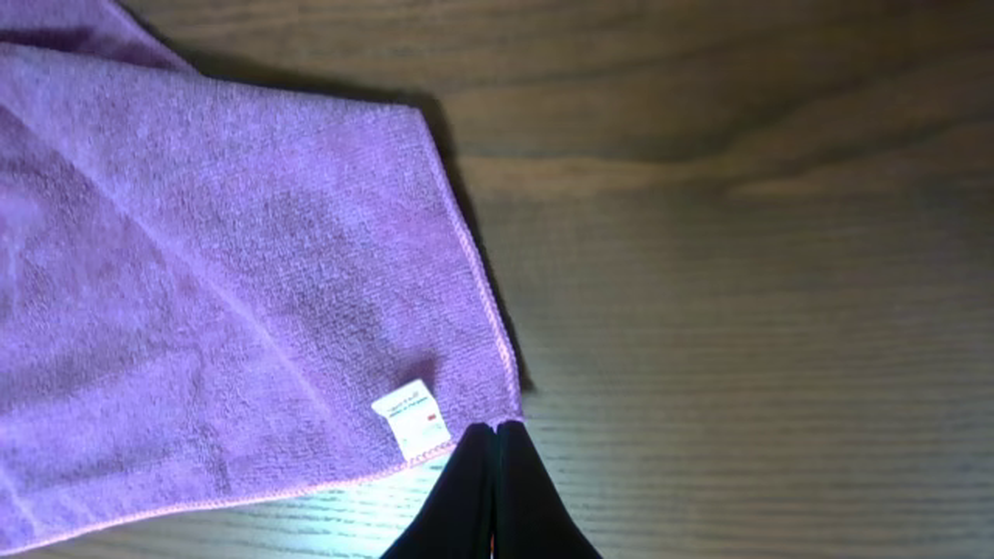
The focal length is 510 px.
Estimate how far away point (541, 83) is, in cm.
19.5
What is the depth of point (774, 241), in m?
0.187
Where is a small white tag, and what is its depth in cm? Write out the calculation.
Location: (409, 406)
Edge pixels: (396, 389), (428, 449)
Size in pixels = √((428 - 396)² + (449 - 389)²) = 68 px
Actual size ≈ 2.8 cm
Depth = focal length × actual size / size in pixels = 510 × 2.8 / 68 = 21.0 cm
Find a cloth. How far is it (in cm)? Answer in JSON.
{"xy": [243, 280], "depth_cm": 19.4}
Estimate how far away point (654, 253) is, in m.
0.193
